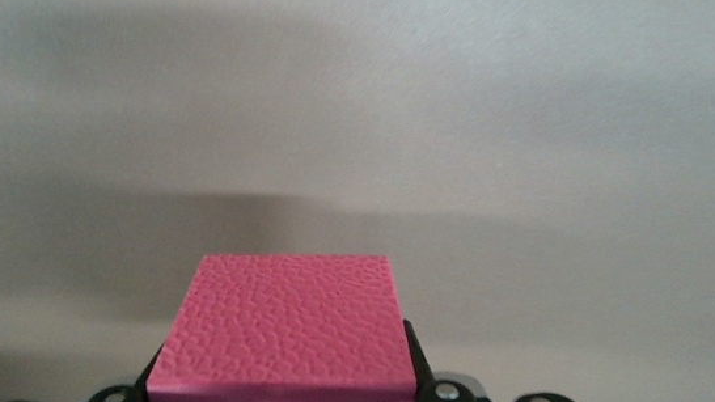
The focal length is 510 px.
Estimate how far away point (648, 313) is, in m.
0.269
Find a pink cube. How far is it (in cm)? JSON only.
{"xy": [282, 369], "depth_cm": 11.5}
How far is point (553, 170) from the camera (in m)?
0.243
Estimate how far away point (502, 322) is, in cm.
26.4
